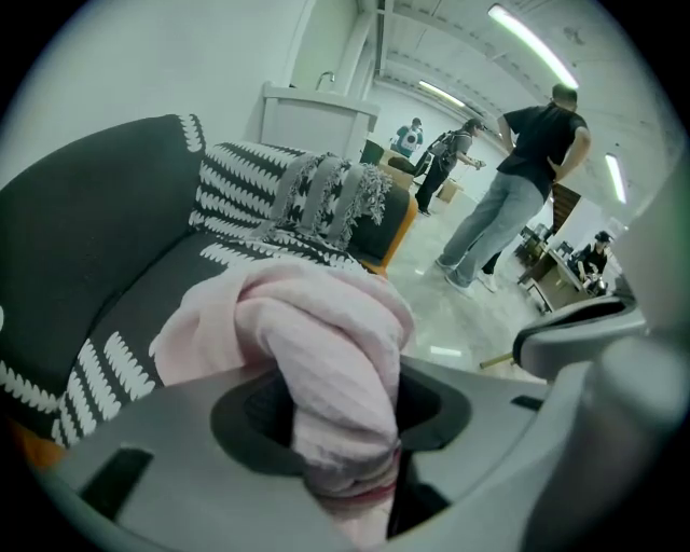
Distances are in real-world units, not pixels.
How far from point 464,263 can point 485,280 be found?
1.860 feet

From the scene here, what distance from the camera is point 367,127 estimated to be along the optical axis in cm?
52.5

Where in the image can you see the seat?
(162, 285)

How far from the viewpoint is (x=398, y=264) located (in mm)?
1071

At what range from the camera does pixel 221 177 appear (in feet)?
0.989

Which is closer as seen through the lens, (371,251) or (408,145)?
(371,251)

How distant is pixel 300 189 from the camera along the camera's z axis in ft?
1.037

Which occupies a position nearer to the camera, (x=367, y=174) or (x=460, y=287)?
(x=367, y=174)

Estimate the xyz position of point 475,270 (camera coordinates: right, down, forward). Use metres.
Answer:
(0.957, -0.048, 0.982)

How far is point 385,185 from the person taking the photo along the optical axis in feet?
1.040

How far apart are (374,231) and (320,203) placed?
0.450 feet

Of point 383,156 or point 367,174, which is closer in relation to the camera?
point 367,174

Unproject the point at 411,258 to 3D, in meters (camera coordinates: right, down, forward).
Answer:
(0.517, -0.141, 1.177)

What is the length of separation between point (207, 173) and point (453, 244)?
1459mm

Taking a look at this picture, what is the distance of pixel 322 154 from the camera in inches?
12.45

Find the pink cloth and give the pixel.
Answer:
[312,323]

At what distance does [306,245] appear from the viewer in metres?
0.339

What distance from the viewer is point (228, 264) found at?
266 millimetres

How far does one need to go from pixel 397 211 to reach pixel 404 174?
199.4 centimetres
